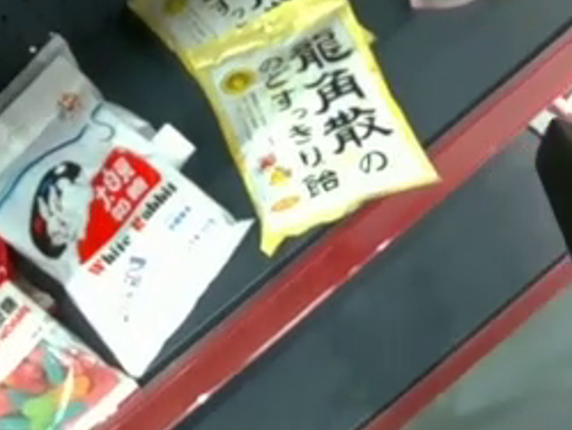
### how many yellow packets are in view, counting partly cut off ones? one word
Two

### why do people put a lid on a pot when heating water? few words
It boils faster

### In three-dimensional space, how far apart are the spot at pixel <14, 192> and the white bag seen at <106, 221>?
The distance is about 76 millimeters.

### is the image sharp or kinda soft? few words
Somewhat soft and blurry

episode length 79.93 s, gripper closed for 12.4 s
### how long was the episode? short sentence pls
The episode was 79.93 s long.

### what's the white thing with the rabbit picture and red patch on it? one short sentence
It's a bag of White Rabbit candy.

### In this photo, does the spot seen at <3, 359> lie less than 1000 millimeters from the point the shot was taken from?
Yes.

